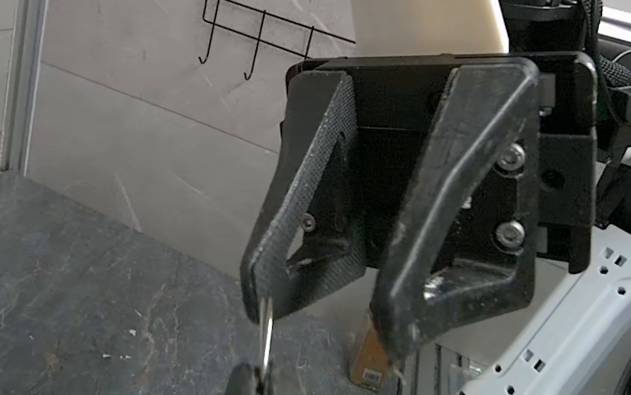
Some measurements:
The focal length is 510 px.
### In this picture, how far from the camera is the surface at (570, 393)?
45.4 centimetres

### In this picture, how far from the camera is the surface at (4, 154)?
86.3 centimetres

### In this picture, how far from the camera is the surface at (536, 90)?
13.9 centimetres

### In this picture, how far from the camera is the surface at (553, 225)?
16.8 centimetres

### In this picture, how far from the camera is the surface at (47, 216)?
77.4 centimetres

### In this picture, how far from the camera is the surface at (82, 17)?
78.9 centimetres

